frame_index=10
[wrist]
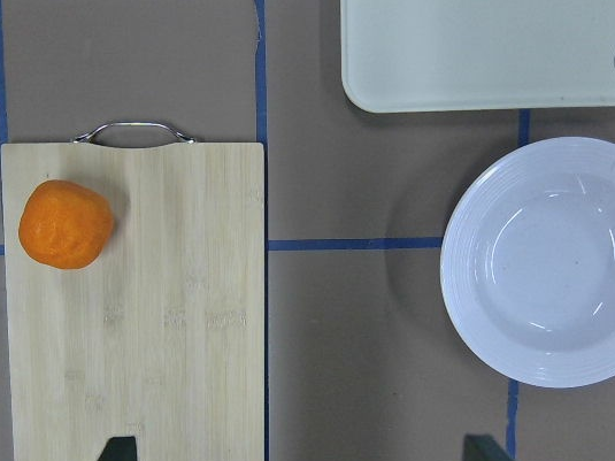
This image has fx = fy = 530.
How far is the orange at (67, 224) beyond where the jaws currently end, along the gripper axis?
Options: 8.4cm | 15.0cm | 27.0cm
27.0cm
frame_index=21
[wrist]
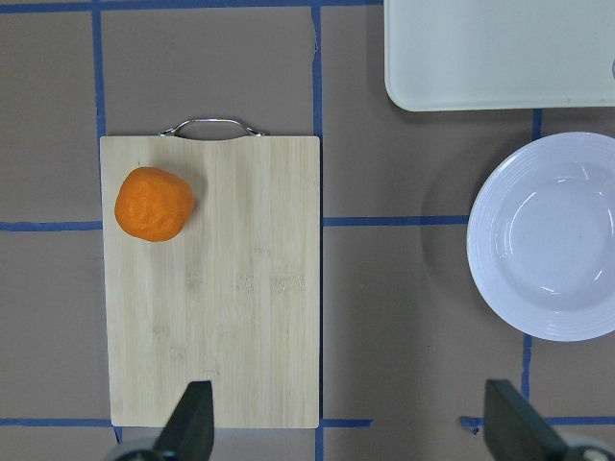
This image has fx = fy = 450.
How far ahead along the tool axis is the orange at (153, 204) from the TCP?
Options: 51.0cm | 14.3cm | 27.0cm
27.0cm
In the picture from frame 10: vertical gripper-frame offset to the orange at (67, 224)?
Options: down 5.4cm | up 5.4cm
up 5.4cm
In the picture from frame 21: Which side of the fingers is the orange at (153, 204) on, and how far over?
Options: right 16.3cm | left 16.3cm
left 16.3cm
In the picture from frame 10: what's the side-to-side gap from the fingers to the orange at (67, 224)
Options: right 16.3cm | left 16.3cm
left 16.3cm
